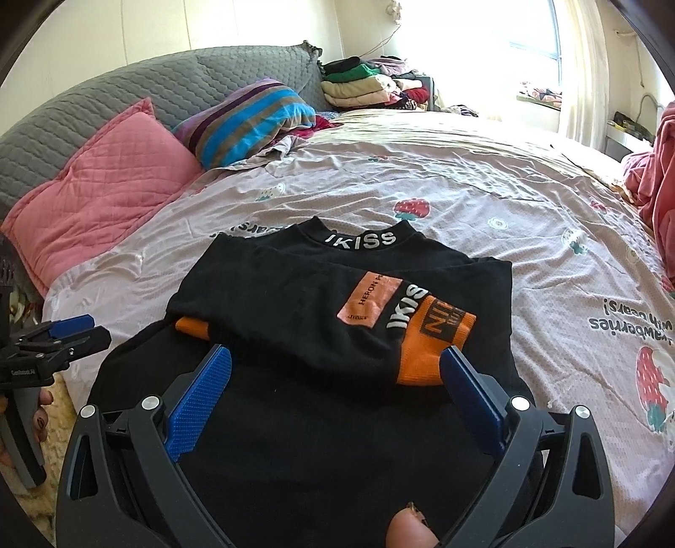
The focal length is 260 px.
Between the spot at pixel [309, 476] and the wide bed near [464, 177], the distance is 0.56 metres.
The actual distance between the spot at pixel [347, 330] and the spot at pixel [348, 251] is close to 0.13 metres.
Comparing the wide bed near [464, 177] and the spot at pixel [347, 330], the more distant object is the wide bed near [464, 177].
